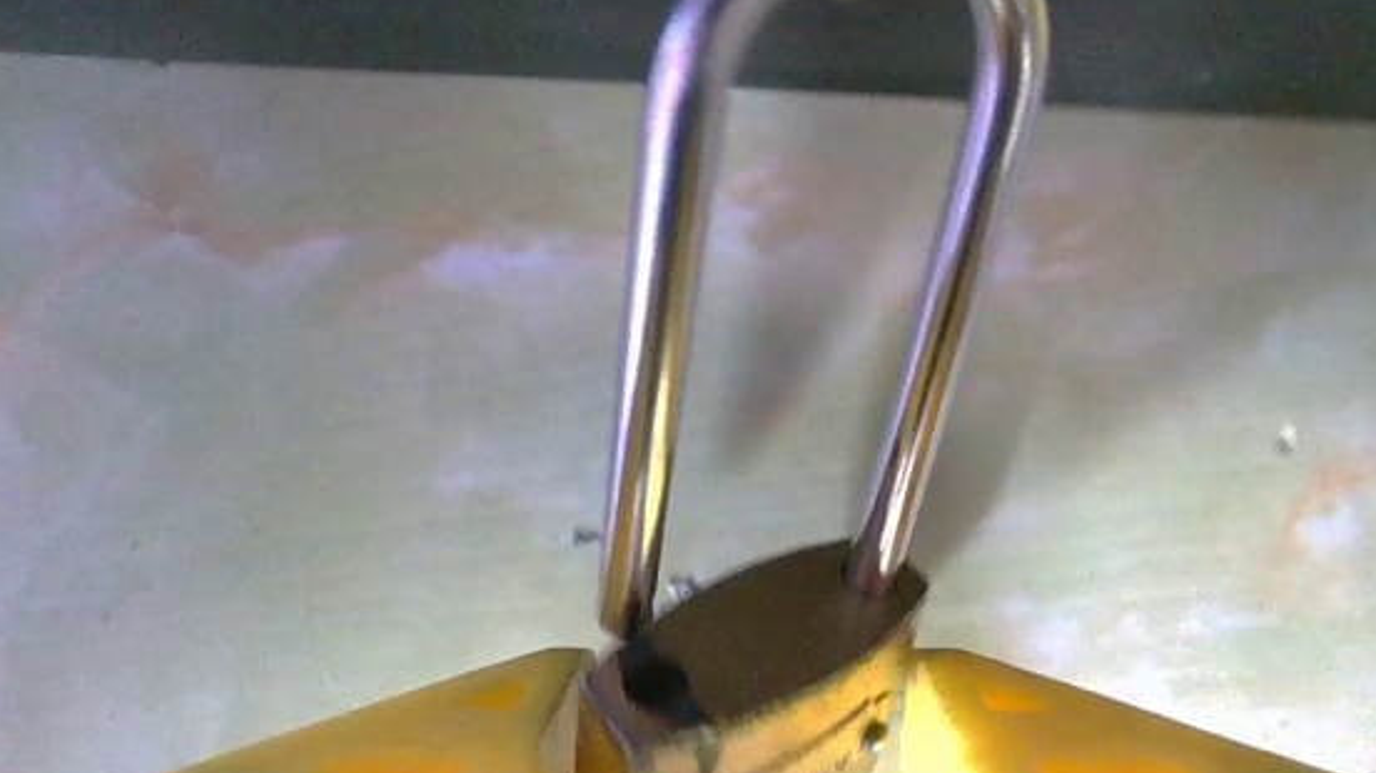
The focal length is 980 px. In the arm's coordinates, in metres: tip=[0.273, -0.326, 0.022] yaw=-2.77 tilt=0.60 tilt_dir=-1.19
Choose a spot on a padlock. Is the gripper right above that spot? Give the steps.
Padlock: pixel (751, 706)
Spot straight below the gripper: (749, 637)
Gap right in the picture ≈ 0.000 m
Gap up in the picture ≈ -0.001 m
Picture right, in the arm's axes = (cos(yaw), sin(yaw)) = (cos(-2.77), sin(-2.77)) = (-0.932, -0.363)
Picture up, in the arm's axes = (-sin(yaw), cos(yaw)) = (0.363, -0.932)
Move = gap right × picture right + gap up × picture up = 0.000 × (-0.932, -0.363) + (-0.001) × (0.363, -0.932) = (0.000, 0.001) m
Target = tip + move = (0.273, -0.326) + (0.000, 0.001) = (0.273, -0.325) m
Distance to move = √(0.000² + 0.001²) = 0.001 m
Lined up (within 0.02 m)? 0.001 < 0.02, so yes
